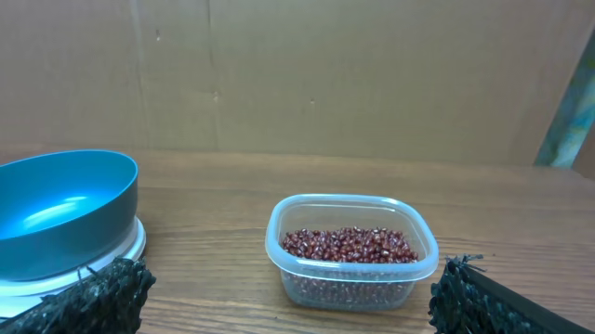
How far should you strafe to line up with the beans at (349, 246), in inches? A rough figure will do. Right by 2in
Work out how far the beans at (349, 246) is from the camera's viewpoint. (in inches) A rough figure will do. 12in
For alignment with the bowl at (64, 209), would you move the gripper left or right? Left
Would the bowl at (64, 209) remain out ahead of the end effector after it moves 5in forward? Yes
